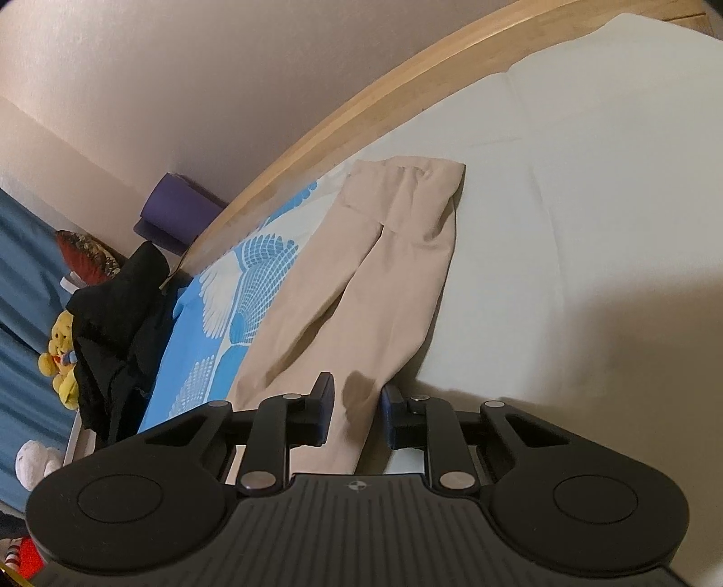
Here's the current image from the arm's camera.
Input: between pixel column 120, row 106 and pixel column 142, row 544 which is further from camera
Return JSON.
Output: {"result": "pixel column 120, row 106"}
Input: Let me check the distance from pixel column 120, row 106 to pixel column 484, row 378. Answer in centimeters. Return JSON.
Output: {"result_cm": 116.7}
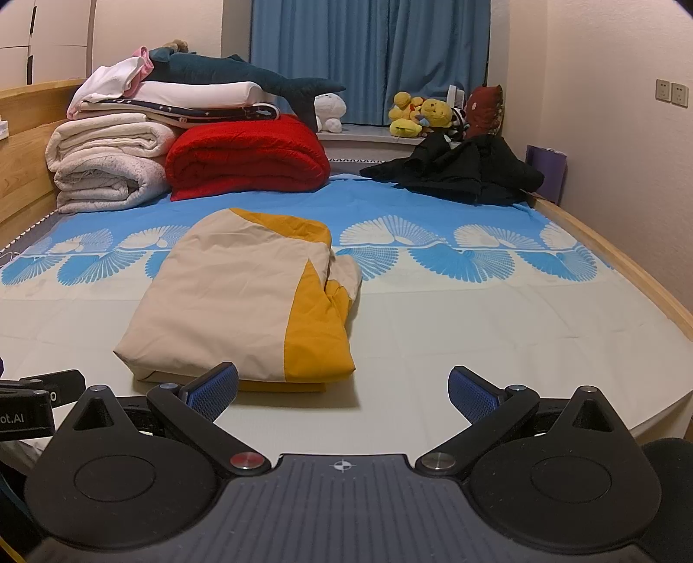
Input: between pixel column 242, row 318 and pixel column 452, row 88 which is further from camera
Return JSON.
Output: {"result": "pixel column 452, row 88"}
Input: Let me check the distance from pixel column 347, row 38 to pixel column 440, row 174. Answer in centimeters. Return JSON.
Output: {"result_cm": 138.8}
